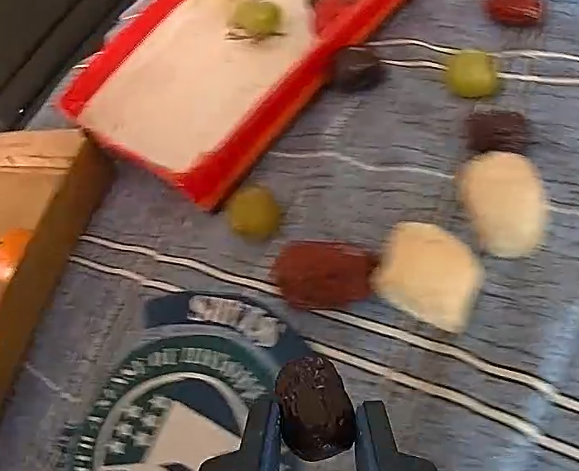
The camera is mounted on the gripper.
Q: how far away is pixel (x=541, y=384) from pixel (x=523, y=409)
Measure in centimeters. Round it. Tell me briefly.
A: Roughly 1 cm in a straight line.
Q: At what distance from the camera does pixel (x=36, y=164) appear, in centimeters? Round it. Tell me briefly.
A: Roughly 35 cm from the viewpoint.
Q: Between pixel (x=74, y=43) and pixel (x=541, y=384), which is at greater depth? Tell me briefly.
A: It would be pixel (x=74, y=43).
